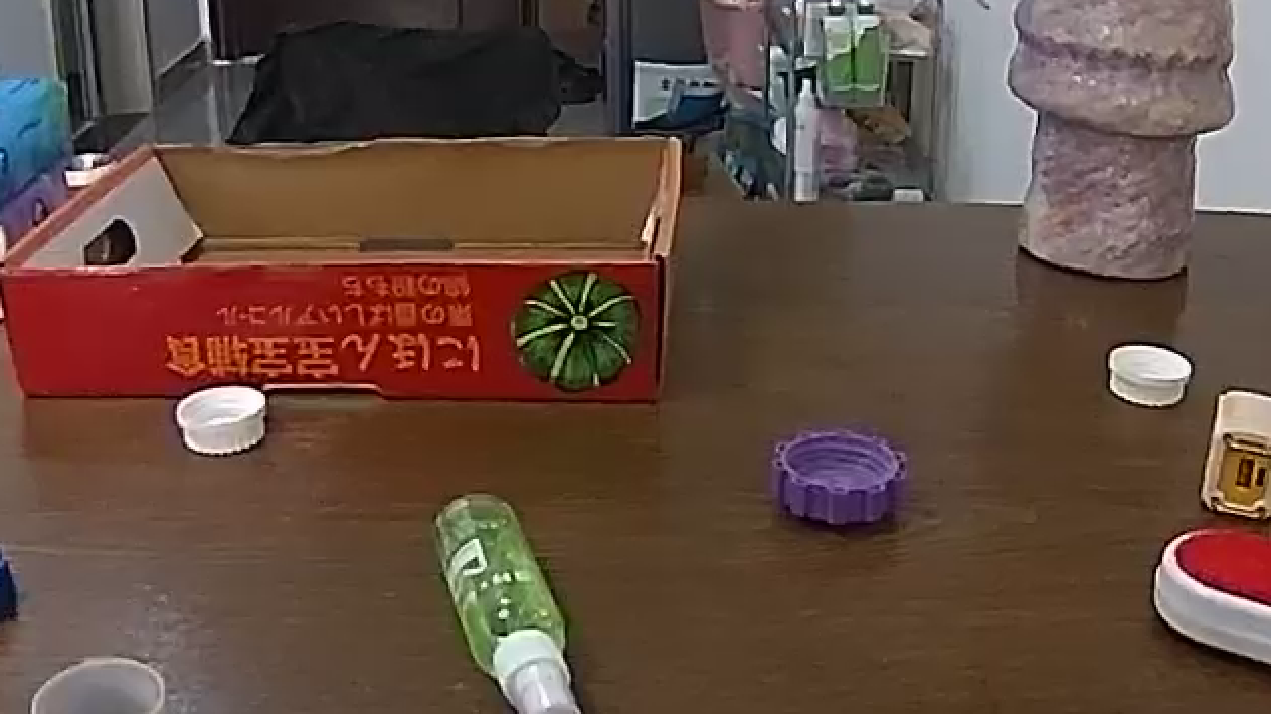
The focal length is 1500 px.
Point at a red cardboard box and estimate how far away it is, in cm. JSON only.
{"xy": [497, 268], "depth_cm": 66.9}
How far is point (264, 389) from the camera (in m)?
0.707
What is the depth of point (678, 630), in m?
0.531
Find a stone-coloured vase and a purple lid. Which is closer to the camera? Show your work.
Stone-coloured vase: pixel (1123, 23), depth ≈ 77.7 cm
Purple lid: pixel (833, 475), depth ≈ 59.4 cm
Depths: 59.4 < 77.7
Answer: purple lid
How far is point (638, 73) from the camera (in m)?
3.312
